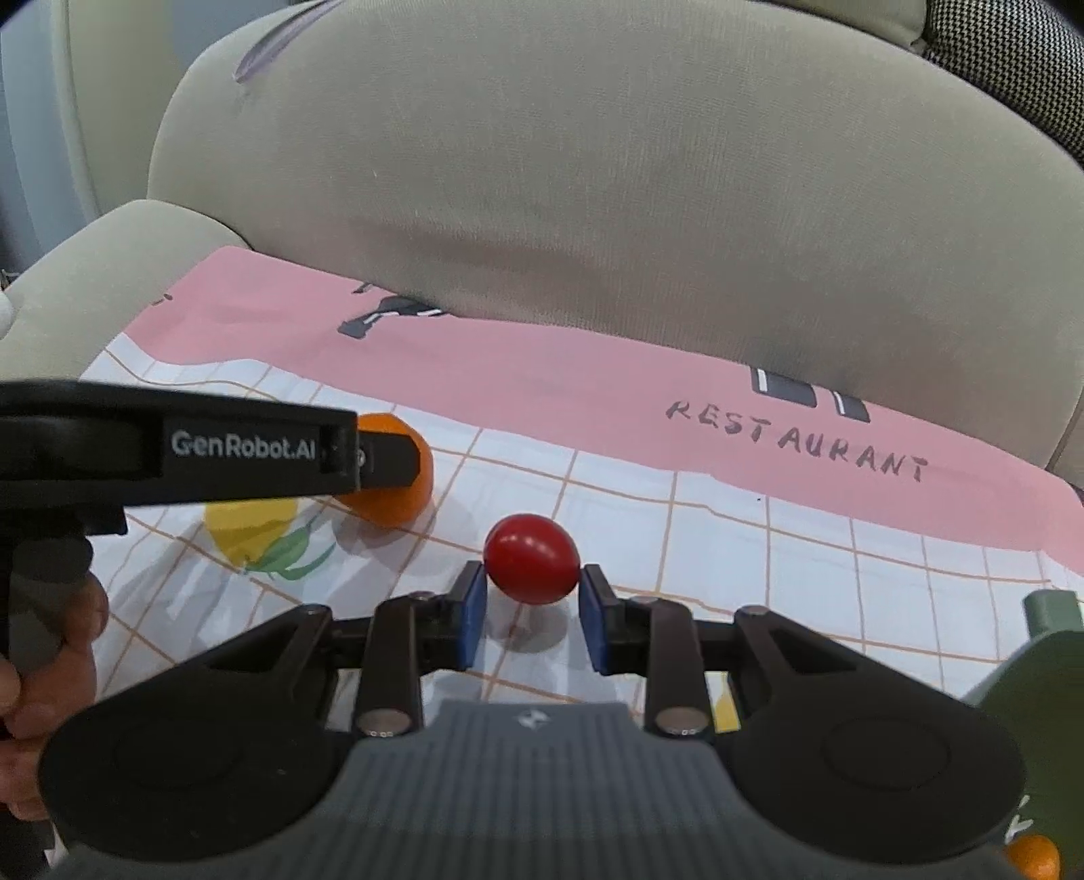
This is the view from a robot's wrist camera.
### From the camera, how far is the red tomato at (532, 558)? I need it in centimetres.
Maybe 13.4 cm.

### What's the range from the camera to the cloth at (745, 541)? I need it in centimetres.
Approximately 20.7 cm.

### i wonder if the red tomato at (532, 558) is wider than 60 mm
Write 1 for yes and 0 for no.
0

